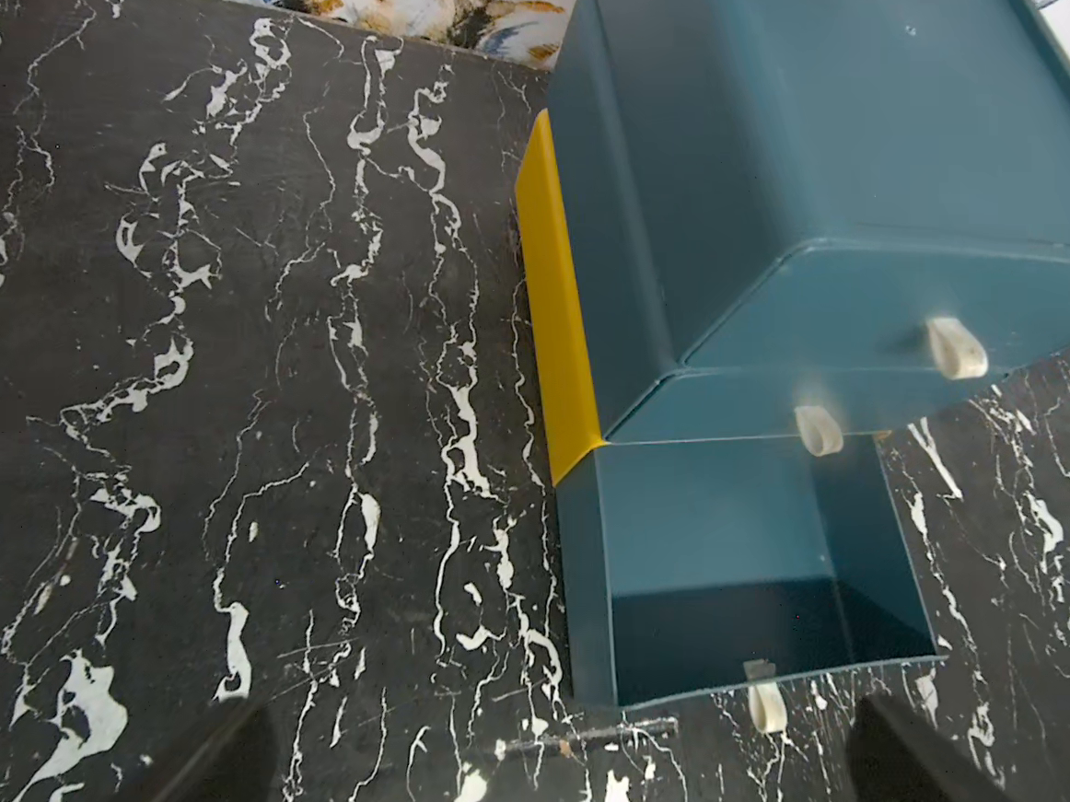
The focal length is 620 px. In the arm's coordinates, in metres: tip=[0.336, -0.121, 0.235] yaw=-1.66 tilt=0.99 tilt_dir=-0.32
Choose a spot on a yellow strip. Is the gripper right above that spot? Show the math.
Yellow strip: at (564, 367)
Going straight down, the gripper lands at: (403, 729)
Gap right in the image ≈ 0.058 m
Gap up in the image ≈ 0.158 m
Image right, in the arm's axes = (cos(yaw), sin(yaw)) = (cos(-1.66), sin(-1.66)) = (-0.089, -0.996)
Image up, in the arm's axes = (-sin(yaw), cos(yaw)) = (0.996, -0.089)
Move = gap right × image right + gap up × image up = 0.058 × (-0.089, -0.996) + 0.158 × (0.996, -0.089) = (0.152, -0.072) m
Target = tip + move = (0.336, -0.121) + (0.152, -0.072) = (0.488, -0.193) m
Distance to move = √(0.152² + (-0.072)²) = 0.168 m
Lined up (within 0.02 m)? 0.168 ≥ 0.02, so no
